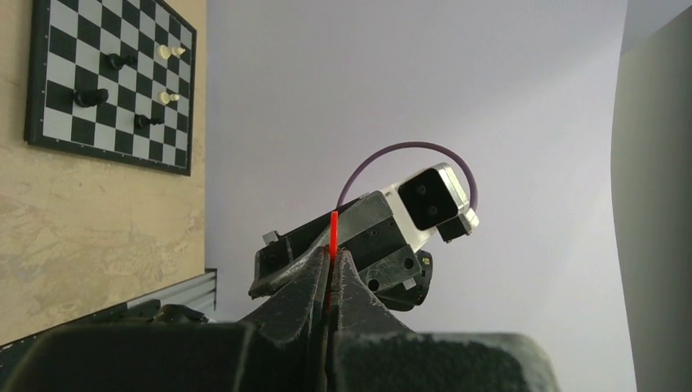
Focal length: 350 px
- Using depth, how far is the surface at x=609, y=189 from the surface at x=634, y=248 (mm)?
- approximately 189 millimetres
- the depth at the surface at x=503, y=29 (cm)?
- approximately 76.9 centimetres
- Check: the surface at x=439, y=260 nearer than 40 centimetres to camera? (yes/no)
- no
